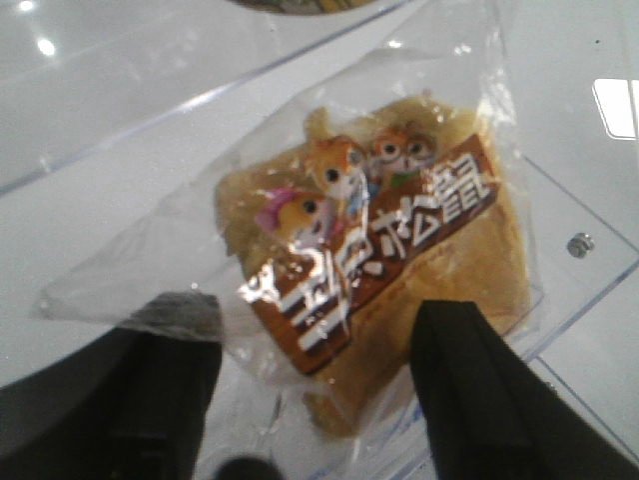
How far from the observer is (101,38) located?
411 millimetres

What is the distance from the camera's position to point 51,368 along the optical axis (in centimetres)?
8.0

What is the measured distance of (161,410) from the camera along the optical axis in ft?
0.255

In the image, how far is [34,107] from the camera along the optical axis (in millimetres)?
370

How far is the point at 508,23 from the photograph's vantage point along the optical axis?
0.437 m

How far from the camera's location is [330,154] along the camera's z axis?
0.122 meters

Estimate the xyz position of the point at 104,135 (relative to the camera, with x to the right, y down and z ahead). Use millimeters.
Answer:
(-157, -60, 358)

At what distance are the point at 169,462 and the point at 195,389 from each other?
1.6 cm

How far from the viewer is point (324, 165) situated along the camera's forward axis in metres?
0.120

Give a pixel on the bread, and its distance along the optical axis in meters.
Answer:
[399,230], 0.120 meters

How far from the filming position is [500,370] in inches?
3.51

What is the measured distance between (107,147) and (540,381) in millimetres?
336

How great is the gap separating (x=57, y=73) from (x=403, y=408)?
38.4cm

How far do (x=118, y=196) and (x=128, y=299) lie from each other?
4.16 inches

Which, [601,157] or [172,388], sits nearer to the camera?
[172,388]

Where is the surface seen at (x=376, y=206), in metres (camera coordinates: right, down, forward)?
(0.014, -0.003, 0.118)

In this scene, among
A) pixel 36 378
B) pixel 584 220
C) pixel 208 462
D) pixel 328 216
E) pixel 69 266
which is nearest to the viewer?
pixel 36 378

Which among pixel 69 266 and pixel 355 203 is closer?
pixel 355 203
